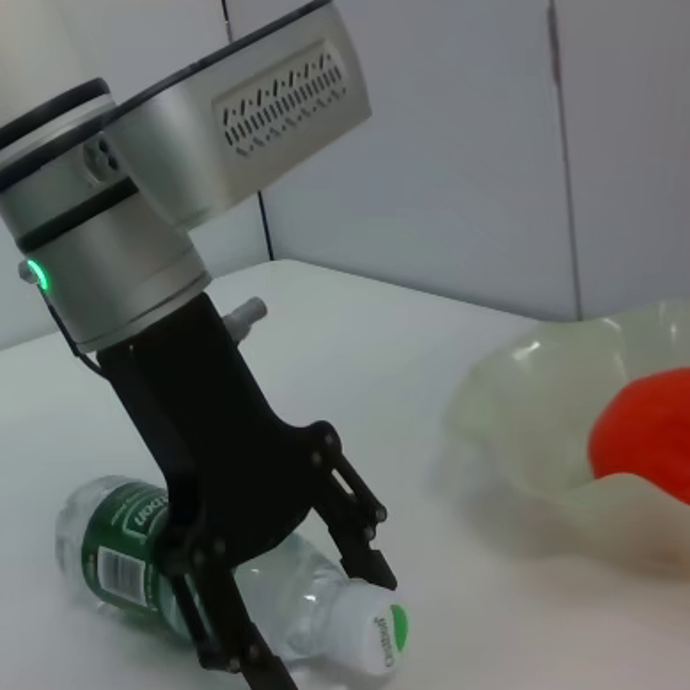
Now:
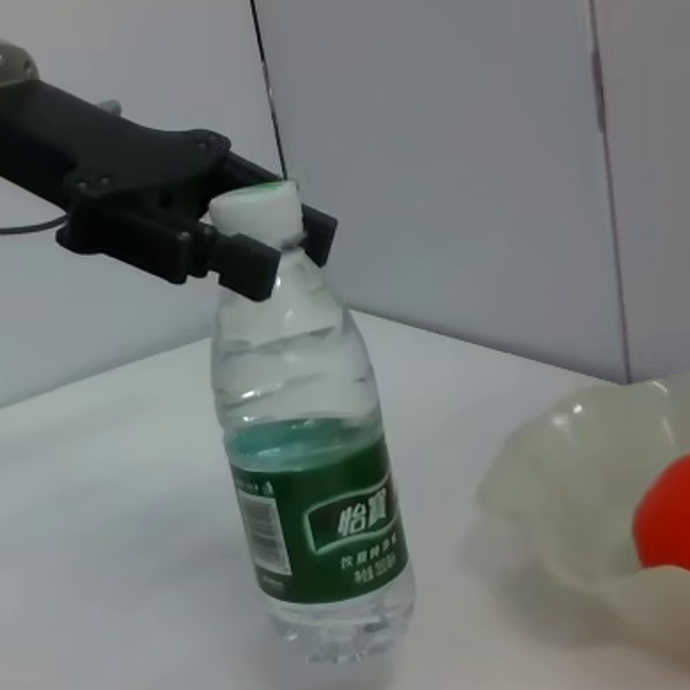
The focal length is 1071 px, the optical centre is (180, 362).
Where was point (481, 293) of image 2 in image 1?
[438, 244]
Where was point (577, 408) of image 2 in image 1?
[534, 344]
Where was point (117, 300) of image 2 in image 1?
hidden
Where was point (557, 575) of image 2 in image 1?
[522, 486]
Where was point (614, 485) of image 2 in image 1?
[569, 412]
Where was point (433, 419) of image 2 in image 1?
[395, 362]
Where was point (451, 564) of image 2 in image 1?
[418, 489]
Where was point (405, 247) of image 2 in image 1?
[364, 201]
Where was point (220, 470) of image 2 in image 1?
hidden
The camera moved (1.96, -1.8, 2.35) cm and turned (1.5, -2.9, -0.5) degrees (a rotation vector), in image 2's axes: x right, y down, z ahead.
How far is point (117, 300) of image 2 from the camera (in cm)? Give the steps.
Same point in image 1: hidden, so can't triangulate
Estimated depth ≈ 98.1 cm
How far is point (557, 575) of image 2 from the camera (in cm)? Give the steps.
Same point in image 1: (522, 486)
Lens distortion: small
With the camera's turn undone = (522, 486) rotated by (-1.5, 2.9, 0.5) degrees = (583, 520)
Disparity in y = 520 - 575 = -55 px
Pixels from centre = 520 - 362 = 158 px
Depth = (focal length · move down - pixels from centre · move ahead) / disparity = (1071 · (-1.8) - 158 · 2.35) / (-55) = (-1927.8 - 371.3) / (-55) = -2299.1 / (-55) = 41.8 cm
